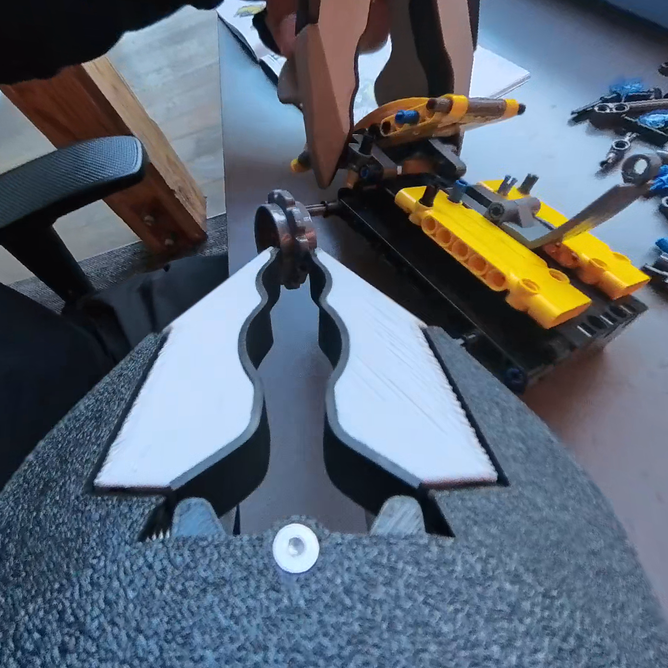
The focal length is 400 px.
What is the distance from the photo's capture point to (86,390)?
0.880ft

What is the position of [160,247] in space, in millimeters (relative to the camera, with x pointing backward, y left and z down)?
(-1150, 535, -269)

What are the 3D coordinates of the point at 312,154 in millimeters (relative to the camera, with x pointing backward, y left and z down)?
(-171, 11, -82)

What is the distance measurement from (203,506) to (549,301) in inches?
4.44

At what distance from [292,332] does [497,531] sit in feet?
0.51

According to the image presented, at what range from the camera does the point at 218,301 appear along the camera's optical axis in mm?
103

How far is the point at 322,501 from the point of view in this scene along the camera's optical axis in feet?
0.56

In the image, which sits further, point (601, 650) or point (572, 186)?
point (572, 186)

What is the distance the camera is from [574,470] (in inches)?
2.85

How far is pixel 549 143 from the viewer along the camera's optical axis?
0.23m

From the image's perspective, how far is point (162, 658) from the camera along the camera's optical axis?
45mm

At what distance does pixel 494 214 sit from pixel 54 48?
30.6 centimetres

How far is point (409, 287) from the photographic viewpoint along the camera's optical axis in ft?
0.67

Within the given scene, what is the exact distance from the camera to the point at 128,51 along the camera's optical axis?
1.89 meters

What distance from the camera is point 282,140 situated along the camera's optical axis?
0.903 ft

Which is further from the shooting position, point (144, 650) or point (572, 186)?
point (572, 186)

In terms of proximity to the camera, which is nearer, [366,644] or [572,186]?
[366,644]

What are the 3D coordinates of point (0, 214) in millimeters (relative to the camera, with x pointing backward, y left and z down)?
(-348, 325, -117)

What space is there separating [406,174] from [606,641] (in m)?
0.16

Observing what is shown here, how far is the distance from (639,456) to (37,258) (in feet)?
1.74

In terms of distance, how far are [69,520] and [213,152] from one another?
152.1 centimetres
